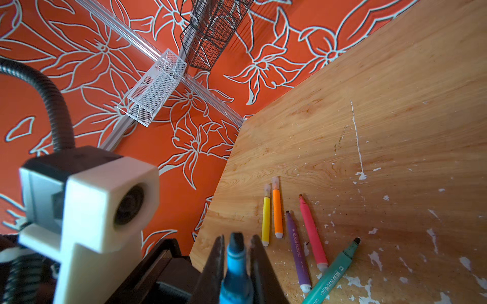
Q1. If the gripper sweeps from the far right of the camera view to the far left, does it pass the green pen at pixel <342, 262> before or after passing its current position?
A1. before

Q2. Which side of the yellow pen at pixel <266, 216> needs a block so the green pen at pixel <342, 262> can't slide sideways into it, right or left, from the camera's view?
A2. right

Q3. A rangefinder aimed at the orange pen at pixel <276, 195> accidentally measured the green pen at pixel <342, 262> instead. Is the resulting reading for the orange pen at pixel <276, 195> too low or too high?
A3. too low

